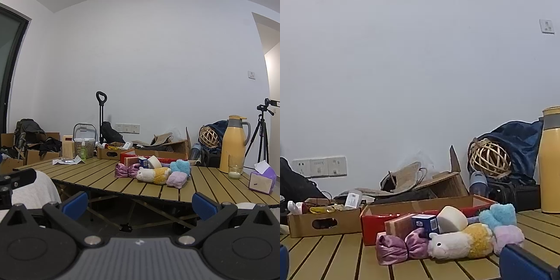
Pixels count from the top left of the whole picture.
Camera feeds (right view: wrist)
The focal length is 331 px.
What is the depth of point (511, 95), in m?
1.59
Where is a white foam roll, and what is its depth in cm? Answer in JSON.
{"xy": [452, 219], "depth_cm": 62.4}
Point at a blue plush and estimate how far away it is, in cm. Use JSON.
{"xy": [499, 214], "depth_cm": 65.0}
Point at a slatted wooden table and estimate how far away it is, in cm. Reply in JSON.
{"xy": [344, 264], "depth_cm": 61.2}
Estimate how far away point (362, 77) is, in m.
1.55
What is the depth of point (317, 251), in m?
0.74
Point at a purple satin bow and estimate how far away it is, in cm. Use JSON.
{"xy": [401, 246], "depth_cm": 59.9}
